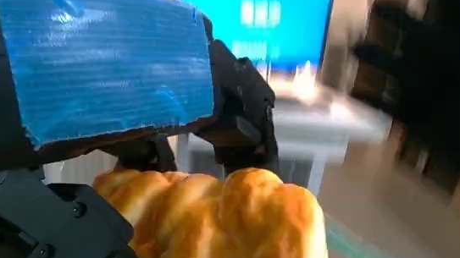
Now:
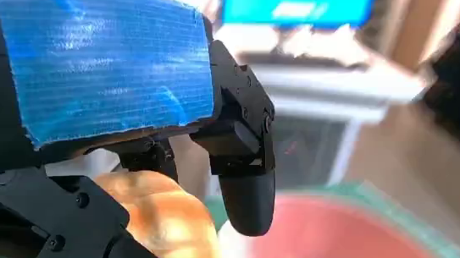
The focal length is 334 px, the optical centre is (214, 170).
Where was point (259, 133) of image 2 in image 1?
on the gripper
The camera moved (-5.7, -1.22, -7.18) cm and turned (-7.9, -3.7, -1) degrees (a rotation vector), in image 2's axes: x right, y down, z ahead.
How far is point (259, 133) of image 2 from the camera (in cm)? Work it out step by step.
In image 1: it moves with the camera, so can't triangulate
Depth ≈ 13.1 cm
